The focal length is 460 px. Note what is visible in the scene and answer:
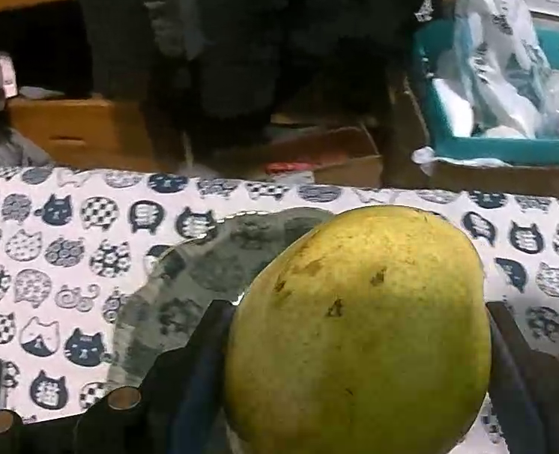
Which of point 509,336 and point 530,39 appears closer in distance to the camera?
point 509,336

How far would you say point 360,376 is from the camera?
7.8cm

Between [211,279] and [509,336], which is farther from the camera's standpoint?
[211,279]

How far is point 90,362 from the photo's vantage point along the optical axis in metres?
0.356

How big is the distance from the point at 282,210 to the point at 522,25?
0.484 meters

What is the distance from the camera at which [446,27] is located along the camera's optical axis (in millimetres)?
630

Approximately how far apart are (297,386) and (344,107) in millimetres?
819

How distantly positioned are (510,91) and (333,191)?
32.1 centimetres

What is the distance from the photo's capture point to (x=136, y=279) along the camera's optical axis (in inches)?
15.56

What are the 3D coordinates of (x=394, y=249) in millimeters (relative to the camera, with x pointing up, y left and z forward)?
(-5, -23, 92)

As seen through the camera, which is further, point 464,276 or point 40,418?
point 40,418

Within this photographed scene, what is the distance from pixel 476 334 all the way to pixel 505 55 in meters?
0.545

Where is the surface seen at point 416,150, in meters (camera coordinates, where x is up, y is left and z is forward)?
(0.104, -0.184, 0.598)

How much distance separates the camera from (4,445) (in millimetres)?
67

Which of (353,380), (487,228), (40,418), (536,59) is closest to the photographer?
(353,380)

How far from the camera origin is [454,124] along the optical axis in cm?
56.0

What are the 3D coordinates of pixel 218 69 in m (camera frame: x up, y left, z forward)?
(0.192, 0.080, 0.543)

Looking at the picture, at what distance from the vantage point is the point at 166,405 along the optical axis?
80 mm

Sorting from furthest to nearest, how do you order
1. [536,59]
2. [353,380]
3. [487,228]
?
1. [536,59]
2. [487,228]
3. [353,380]

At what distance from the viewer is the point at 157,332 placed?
0.369 metres

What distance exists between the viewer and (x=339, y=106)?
849mm

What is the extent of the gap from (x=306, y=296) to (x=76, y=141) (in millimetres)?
886

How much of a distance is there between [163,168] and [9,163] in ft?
1.051
